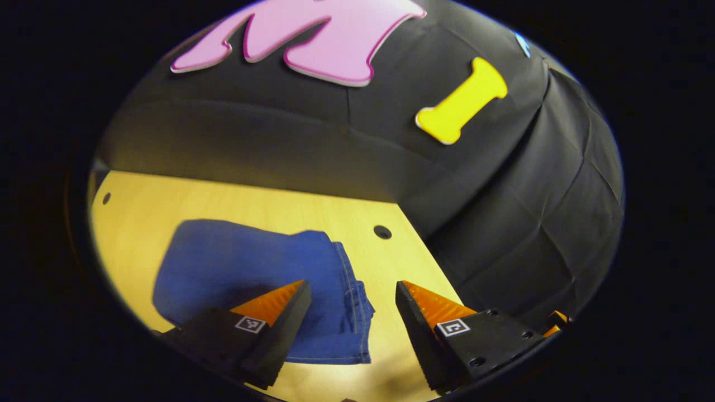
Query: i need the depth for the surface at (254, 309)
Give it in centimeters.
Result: Looks like 8.0 cm.
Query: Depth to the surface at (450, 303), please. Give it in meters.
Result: It's 0.091 m away.
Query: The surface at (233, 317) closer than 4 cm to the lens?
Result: no
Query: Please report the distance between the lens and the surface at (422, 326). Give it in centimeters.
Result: Maybe 7.3 cm.
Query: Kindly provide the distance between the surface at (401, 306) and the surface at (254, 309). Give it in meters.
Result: Just about 0.106 m.
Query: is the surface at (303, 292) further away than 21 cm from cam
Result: no
